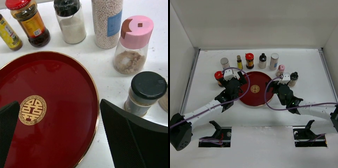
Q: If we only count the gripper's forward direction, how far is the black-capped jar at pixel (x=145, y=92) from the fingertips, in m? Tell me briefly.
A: I'd say 0.020 m.
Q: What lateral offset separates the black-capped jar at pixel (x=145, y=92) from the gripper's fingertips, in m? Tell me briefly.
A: Close to 0.107 m to the right.
